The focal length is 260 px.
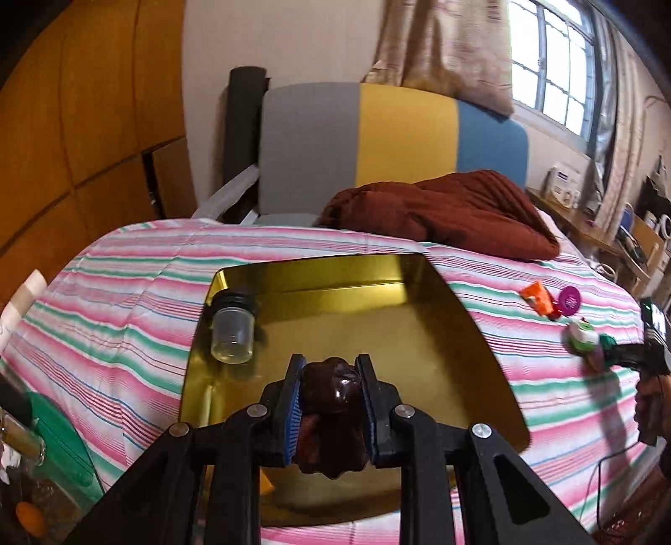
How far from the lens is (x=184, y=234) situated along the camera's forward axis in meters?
0.474

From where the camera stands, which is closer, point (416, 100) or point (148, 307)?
point (148, 307)

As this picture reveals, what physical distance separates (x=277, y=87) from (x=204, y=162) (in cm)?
59.0

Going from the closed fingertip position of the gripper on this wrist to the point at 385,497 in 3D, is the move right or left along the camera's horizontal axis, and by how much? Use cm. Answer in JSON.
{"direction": "right", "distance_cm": 4.6}

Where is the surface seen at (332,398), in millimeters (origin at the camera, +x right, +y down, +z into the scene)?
(1, 38, 88)

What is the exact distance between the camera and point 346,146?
0.824 m

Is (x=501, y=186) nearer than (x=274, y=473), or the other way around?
(x=274, y=473)

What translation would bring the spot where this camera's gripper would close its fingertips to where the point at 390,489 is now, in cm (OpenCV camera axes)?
(5.1, 12.9, 3.4)

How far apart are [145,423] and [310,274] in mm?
269

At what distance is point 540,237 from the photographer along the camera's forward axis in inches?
16.38

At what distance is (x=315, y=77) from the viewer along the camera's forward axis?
2.766ft

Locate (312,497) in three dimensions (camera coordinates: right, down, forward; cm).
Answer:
(-1.4, 16.7, 16.1)

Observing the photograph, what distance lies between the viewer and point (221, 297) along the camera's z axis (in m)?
0.258

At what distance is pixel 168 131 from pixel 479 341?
137.9 cm

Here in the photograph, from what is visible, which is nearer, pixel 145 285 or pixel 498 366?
pixel 498 366

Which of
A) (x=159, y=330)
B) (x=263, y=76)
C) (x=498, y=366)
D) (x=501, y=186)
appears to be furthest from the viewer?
(x=263, y=76)

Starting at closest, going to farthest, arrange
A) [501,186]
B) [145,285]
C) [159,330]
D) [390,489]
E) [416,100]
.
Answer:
1. [390,489]
2. [159,330]
3. [145,285]
4. [501,186]
5. [416,100]

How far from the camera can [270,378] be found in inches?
9.78

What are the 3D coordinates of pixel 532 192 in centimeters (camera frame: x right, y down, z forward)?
(105.9, -52.5, 96.2)

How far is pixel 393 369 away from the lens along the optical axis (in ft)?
0.848

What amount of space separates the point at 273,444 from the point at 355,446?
0.040m

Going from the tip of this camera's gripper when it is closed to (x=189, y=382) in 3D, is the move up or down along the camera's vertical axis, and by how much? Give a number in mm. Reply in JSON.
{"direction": "down", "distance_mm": 42}

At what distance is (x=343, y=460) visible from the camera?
8.6 cm

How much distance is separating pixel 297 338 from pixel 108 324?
0.303m

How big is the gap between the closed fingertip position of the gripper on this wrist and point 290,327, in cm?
17.6

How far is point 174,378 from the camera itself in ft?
0.786

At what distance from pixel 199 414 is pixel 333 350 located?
15.5cm
